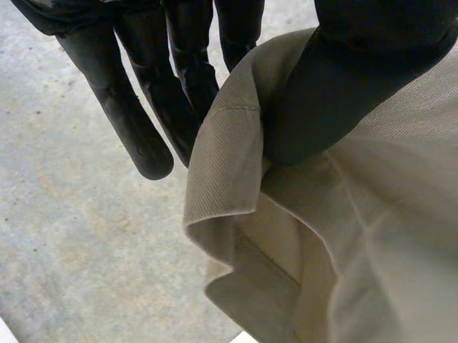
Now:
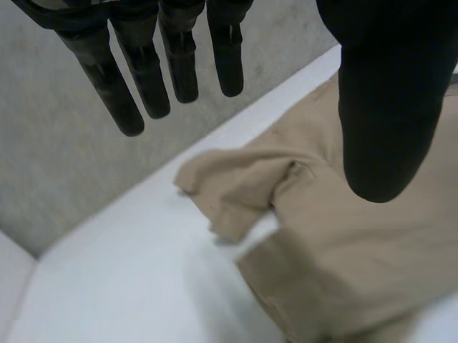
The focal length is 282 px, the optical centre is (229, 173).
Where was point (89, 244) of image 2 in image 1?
out of view
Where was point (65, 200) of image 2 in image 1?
out of view
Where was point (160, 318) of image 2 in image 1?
out of view
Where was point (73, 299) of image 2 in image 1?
out of view
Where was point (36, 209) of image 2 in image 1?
out of view
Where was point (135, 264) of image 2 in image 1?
out of view
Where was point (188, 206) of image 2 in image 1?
out of view
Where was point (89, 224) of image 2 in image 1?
out of view
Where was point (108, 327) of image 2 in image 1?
out of view
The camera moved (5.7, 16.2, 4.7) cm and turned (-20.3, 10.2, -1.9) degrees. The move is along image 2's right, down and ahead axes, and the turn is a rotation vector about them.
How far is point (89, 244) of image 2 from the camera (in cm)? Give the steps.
Match in image 1: out of view, so can't triangulate
Estimated depth ≈ 58.7 cm
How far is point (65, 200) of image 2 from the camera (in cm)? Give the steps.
Match in image 1: out of view, so can't triangulate
Estimated depth ≈ 69.3 cm
